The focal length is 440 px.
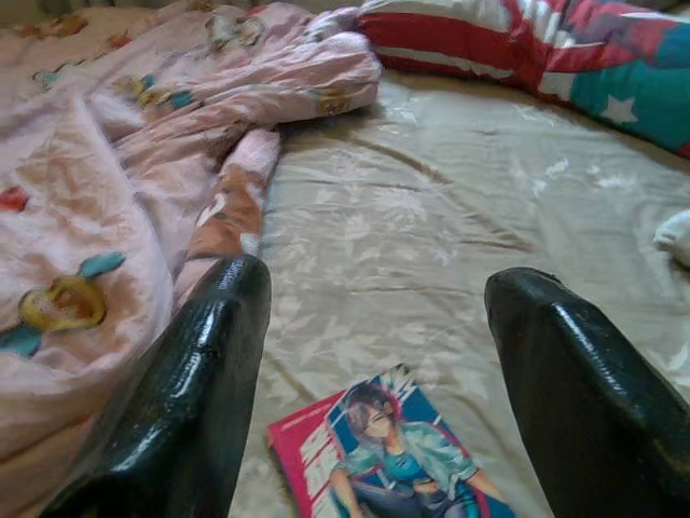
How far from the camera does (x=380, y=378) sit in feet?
1.365

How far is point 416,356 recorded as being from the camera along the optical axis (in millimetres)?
454

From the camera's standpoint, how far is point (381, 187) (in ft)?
2.243

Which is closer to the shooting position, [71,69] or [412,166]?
[412,166]

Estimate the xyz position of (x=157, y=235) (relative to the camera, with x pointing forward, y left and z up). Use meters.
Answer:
(0.485, 0.210, 0.025)

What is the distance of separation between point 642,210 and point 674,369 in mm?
311

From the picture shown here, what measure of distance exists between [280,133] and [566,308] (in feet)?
2.488

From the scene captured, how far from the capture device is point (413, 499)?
1.105 feet

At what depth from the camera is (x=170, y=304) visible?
0.409 m

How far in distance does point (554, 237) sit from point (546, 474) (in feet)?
1.977

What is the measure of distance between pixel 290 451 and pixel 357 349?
0.130m

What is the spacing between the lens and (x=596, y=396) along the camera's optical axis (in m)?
0.061

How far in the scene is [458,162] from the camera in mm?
744

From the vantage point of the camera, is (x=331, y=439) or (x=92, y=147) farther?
(x=92, y=147)

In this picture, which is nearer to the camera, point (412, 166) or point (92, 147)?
point (92, 147)

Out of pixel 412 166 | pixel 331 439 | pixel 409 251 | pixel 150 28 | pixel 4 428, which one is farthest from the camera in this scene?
pixel 150 28

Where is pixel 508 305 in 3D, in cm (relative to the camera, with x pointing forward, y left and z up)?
(9.1, -3.4, -1.0)

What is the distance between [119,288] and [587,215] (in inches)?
25.12

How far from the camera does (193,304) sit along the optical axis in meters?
0.075

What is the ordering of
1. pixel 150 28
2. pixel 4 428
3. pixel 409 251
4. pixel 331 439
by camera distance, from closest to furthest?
pixel 4 428, pixel 331 439, pixel 409 251, pixel 150 28

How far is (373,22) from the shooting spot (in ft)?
3.186

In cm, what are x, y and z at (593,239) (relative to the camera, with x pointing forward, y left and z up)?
(61.7, -35.6, 2.7)

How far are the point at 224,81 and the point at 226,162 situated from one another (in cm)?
20.3
